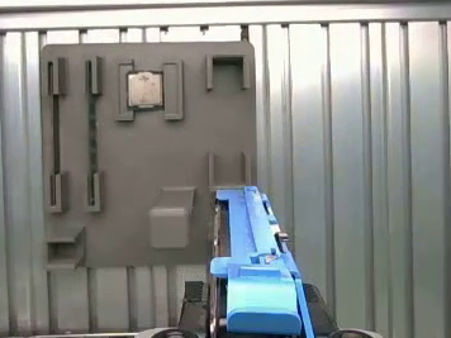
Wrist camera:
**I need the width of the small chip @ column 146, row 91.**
~3.2 cm.

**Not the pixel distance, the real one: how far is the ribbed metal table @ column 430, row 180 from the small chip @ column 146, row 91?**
~29.7 cm.

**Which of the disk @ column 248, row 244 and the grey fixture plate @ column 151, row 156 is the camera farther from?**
The grey fixture plate.

